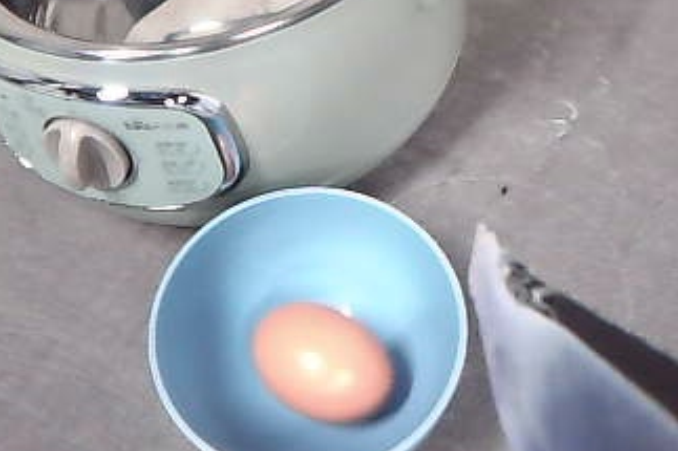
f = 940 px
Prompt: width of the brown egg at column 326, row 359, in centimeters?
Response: 4.2 cm or so.

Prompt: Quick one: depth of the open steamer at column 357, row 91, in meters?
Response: The open steamer at column 357, row 91 sits about 0.385 m away.

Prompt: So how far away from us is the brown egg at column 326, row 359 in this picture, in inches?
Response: 14.3 in, roughly.

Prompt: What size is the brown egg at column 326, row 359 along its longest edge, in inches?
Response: close to 2.3 in

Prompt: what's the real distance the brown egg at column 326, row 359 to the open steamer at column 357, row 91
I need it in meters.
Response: roughly 0.107 m

